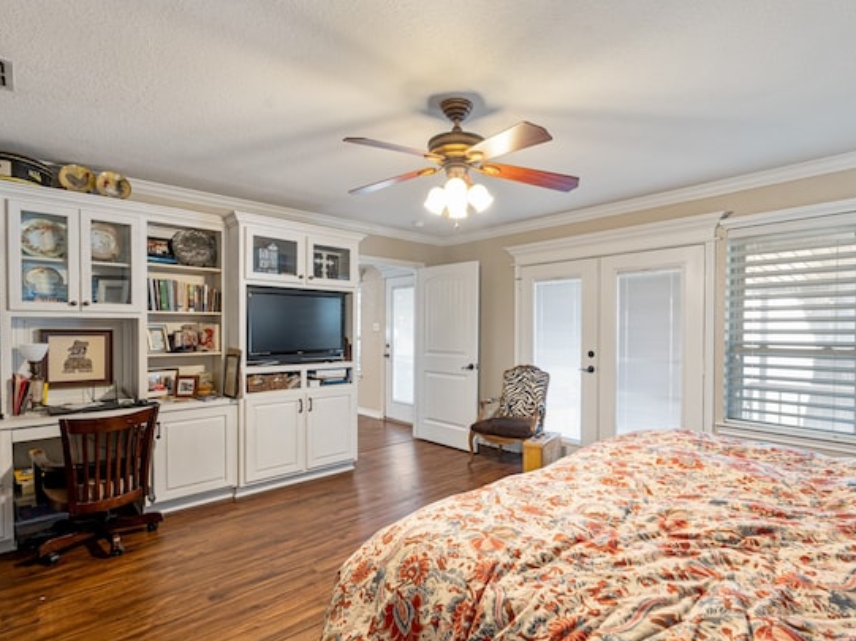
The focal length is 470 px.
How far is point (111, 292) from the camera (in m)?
3.36
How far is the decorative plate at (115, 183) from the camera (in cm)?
328.0
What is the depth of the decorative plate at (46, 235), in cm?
305.9
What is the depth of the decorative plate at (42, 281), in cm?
307.6
